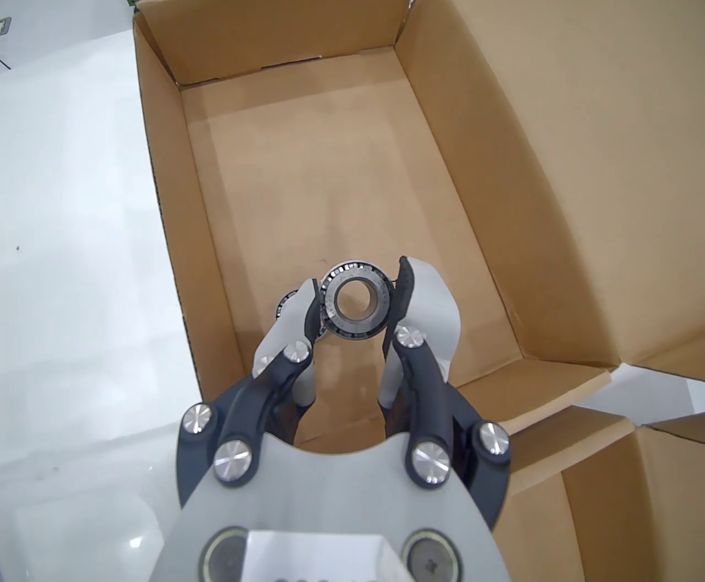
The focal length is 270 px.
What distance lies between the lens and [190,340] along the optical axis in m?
0.122

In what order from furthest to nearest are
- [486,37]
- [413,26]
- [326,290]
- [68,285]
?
[413,26] → [68,285] → [486,37] → [326,290]

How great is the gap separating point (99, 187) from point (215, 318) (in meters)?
0.158

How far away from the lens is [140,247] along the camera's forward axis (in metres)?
0.194

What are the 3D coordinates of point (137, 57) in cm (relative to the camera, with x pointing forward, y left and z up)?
(15.3, 13.0, 13.9)

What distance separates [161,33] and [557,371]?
0.351 metres

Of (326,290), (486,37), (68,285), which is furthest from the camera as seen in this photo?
(68,285)

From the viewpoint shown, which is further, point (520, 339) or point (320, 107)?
point (320, 107)

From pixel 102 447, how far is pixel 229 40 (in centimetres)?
30.8

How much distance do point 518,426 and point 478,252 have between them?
127 mm

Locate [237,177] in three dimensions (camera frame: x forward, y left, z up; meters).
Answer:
(0.204, 0.083, 0.079)

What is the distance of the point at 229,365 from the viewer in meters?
0.157

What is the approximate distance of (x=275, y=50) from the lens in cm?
21.0

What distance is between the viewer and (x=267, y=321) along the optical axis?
7.34 inches

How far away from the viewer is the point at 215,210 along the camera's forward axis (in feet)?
0.651

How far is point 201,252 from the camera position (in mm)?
167

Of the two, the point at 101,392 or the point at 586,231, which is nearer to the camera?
the point at 586,231

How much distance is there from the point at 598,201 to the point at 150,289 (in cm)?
29.8

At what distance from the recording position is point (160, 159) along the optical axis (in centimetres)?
14.7

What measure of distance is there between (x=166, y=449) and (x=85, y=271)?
14.2 centimetres

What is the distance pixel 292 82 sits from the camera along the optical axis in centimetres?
22.2

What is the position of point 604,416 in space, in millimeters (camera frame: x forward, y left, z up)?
(137, -151, -80)
